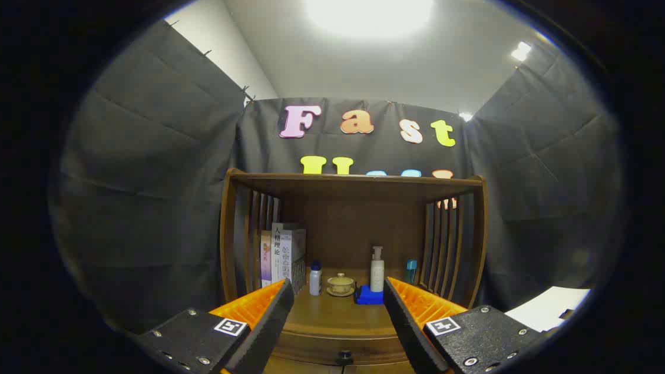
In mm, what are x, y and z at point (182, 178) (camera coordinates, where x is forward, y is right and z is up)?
(747, -748, 63)

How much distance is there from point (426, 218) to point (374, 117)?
1.004 m

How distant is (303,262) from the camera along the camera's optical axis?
0.589 meters

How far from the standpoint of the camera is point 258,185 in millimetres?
437

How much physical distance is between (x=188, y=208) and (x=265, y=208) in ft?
1.814

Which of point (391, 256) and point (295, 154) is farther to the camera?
point (295, 154)

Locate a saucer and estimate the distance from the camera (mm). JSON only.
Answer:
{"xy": [336, 294], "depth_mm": 499}

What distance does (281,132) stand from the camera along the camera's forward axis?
1.253 metres

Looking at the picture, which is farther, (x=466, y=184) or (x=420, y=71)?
(x=420, y=71)

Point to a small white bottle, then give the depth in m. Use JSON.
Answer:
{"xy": [315, 279], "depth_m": 0.505}

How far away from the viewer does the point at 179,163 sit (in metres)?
0.738

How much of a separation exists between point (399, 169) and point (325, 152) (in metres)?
0.492

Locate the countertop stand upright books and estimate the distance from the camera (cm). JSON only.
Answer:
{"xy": [285, 253], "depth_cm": 47.5}

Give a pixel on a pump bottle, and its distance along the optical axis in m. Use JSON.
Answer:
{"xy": [377, 271], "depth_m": 0.536}

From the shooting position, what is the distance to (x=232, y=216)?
36.5 cm

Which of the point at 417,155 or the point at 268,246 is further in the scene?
the point at 417,155

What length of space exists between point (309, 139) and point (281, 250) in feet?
3.133

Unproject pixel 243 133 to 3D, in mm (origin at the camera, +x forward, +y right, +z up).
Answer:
(1160, -597, 422)

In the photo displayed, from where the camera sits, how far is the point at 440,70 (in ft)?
5.568

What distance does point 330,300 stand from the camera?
0.479 meters

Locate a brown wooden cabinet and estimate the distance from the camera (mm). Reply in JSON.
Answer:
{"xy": [344, 333], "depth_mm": 297}

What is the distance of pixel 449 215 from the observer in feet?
1.487

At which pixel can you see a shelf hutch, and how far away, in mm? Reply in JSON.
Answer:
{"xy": [356, 182], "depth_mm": 368}
